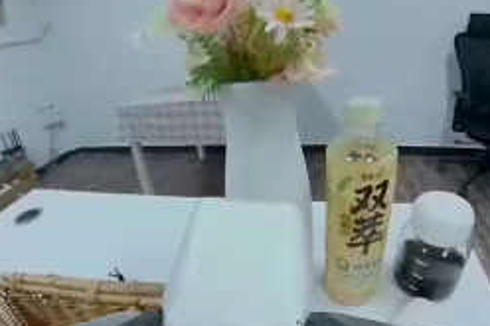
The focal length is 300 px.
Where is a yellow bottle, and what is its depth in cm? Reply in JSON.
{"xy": [356, 204], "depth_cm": 22.7}
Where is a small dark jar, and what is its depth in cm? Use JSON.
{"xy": [433, 245], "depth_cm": 24.6}
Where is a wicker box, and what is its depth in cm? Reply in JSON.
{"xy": [28, 309], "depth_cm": 24.8}
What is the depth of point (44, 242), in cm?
45.4
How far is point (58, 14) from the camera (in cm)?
265.1
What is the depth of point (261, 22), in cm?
17.0
